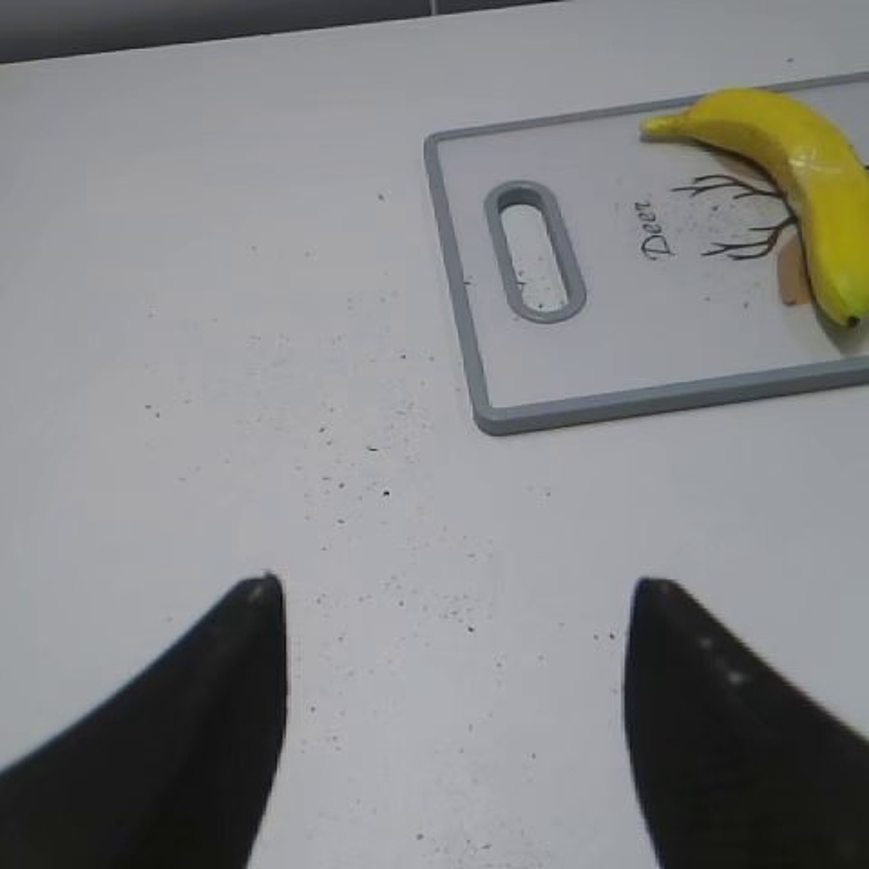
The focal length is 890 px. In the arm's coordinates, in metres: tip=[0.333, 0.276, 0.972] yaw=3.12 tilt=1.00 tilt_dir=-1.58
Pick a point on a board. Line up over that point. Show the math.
Board: at (614, 343)
Spot straight below the gripper: below the picture
Offset right in the picture ≈ 0.077 m
Offset up in the picture ≈ 0.236 m
Picture right, in the arm's axes = (cos(yaw), sin(yaw)) = (cos(3.12), sin(3.12)) = (-1.000, 0.022)
Picture up, in the arm's axes = (-sin(yaw), cos(yaw)) = (-0.022, -1.000)
Move = offset right × picture right + offset up × picture up = 0.077 × (-1.000, 0.022) + 0.236 × (-0.022, -1.000) = (-0.082, -0.234) m
New position = tip + move = (0.333, 0.276) + (-0.082, -0.234) = (0.251, 0.042) m
Distance to move = √((-0.082)² + (-0.234)²) = 0.248 m
Lined up to begin with (within 0.02 m)? 0.248 ≥ 0.02, so no
